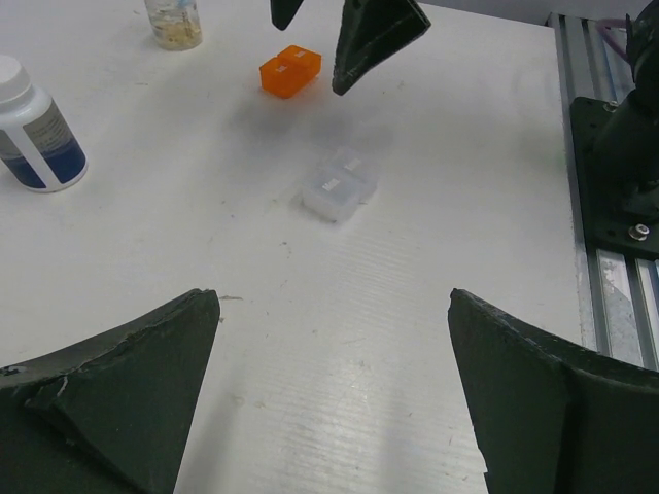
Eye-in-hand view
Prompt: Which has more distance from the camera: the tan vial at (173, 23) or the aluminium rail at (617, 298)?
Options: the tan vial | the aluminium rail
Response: the tan vial

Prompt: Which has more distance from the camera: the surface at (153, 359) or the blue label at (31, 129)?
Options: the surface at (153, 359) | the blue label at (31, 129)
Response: the blue label at (31, 129)

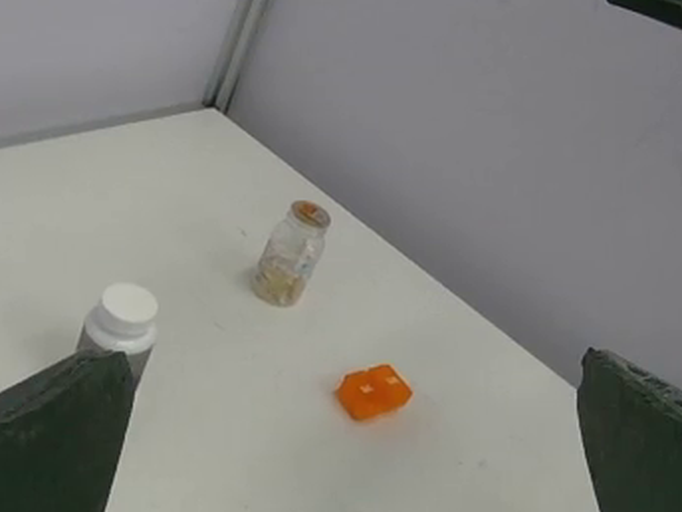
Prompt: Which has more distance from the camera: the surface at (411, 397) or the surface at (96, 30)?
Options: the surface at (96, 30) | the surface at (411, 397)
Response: the surface at (96, 30)

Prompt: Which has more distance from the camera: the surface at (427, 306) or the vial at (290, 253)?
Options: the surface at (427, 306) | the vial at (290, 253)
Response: the surface at (427, 306)

